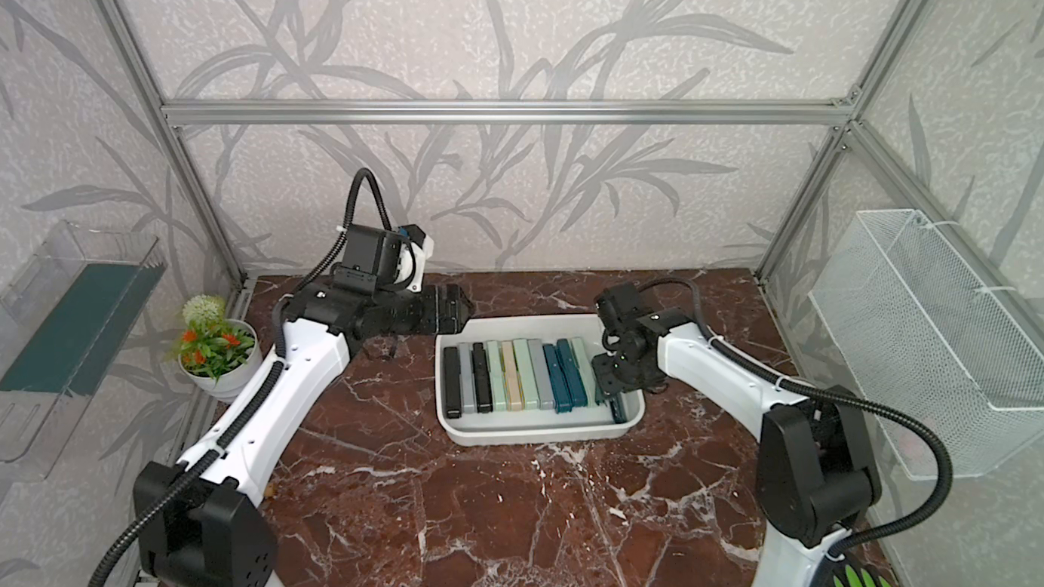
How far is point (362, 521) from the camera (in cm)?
88.4
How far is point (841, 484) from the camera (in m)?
0.516
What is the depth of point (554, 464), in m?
0.947
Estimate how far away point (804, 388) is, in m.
0.540
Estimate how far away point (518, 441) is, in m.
0.952
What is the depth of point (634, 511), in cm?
89.5
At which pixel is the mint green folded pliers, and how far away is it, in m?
(498, 391), 0.999 m
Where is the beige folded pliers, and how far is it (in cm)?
(514, 398), 99.1 cm
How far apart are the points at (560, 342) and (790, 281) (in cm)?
54.5
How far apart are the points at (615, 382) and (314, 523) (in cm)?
52.6
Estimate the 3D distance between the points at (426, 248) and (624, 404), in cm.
48.8
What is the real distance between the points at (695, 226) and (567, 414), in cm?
51.9
